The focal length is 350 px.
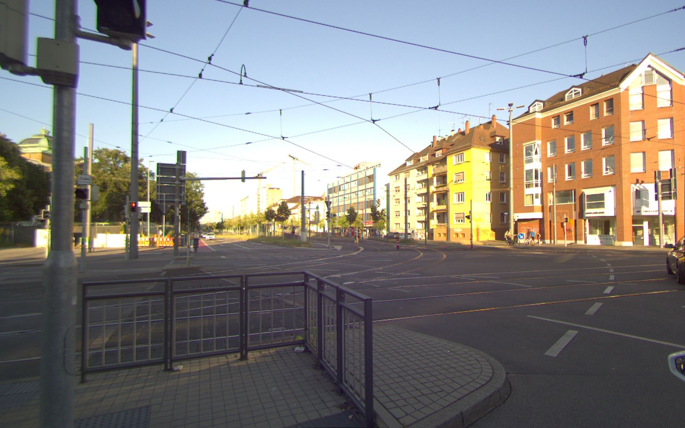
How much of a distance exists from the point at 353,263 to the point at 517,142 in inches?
1702

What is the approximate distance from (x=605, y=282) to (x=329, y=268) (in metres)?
8.77

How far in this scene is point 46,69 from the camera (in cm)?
194

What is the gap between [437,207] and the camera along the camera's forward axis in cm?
6422

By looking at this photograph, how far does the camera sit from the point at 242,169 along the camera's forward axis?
26.4 meters

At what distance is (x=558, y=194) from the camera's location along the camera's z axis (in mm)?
47325

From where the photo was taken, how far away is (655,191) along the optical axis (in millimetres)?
34920

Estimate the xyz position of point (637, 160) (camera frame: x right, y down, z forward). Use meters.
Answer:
(36.49, -6.70, 43.78)

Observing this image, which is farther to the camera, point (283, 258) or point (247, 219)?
point (247, 219)

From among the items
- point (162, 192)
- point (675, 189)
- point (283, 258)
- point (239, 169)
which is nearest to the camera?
point (283, 258)

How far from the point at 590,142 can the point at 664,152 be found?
281 inches

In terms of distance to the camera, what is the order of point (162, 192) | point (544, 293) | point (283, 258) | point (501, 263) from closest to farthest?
point (544, 293), point (501, 263), point (283, 258), point (162, 192)

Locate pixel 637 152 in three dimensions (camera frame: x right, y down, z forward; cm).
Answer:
(3265, -686, 3920)

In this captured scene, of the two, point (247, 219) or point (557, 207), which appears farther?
point (247, 219)

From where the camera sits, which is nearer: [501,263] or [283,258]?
[501,263]

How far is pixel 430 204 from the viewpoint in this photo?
70467mm

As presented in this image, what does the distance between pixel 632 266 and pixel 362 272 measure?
11244 mm

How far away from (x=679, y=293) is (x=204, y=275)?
1312cm

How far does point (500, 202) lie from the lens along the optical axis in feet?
195

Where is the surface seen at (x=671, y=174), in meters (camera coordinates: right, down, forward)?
(34.09, -4.24, 36.62)

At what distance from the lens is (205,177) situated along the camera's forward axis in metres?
25.2

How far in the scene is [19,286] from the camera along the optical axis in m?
9.49

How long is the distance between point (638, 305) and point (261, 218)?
6384cm
